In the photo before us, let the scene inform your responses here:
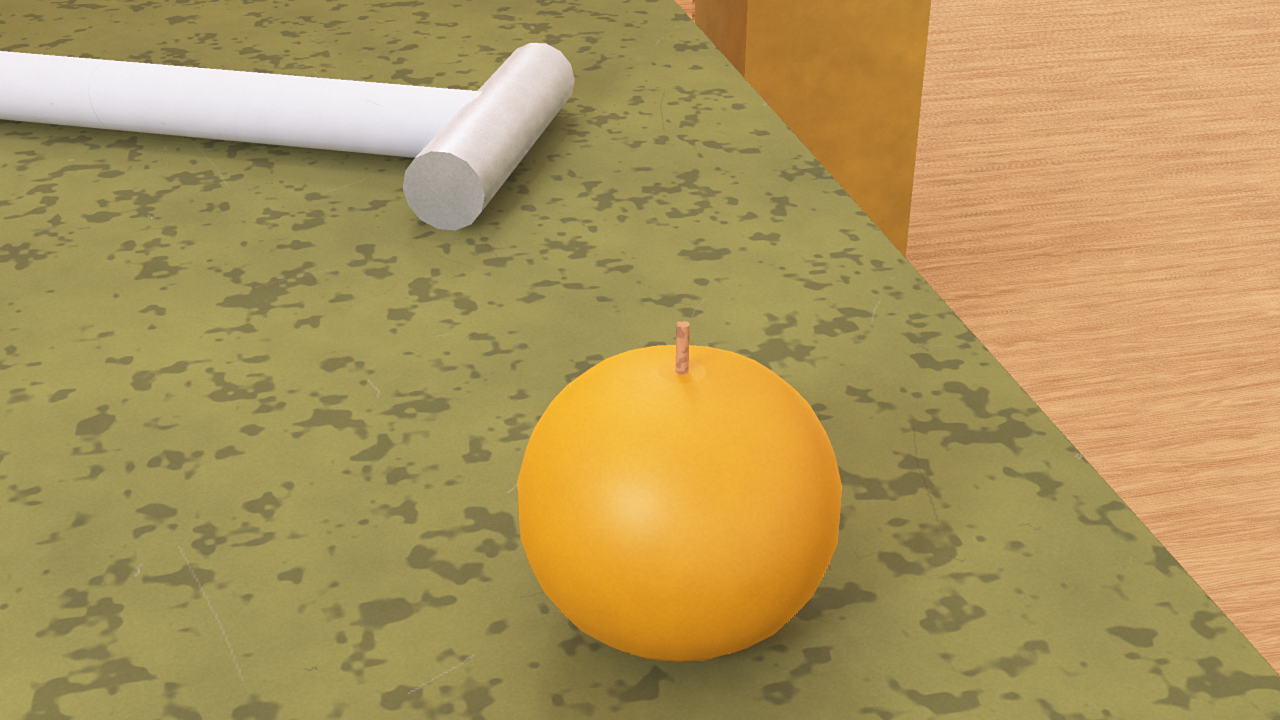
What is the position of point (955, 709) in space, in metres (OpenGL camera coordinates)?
(0.061, -0.068, -0.301)

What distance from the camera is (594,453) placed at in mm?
285

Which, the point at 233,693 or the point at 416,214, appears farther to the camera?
the point at 416,214

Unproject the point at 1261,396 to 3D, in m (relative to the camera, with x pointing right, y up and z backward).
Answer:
(0.734, -0.043, -1.833)

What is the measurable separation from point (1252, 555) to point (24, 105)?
1338mm

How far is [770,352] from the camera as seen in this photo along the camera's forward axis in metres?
0.424

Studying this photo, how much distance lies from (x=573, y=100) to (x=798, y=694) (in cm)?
34.0

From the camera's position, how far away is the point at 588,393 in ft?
0.973

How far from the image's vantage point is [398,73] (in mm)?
623

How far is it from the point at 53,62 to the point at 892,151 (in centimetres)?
132.9

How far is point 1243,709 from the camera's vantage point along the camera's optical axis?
0.989ft

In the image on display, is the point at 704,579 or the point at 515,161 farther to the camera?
the point at 515,161

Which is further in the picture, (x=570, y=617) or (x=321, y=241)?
(x=321, y=241)

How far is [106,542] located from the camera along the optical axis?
0.347m

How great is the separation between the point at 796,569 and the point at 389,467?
0.124 meters

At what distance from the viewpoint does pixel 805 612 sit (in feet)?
1.072

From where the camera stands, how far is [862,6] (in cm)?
168.4
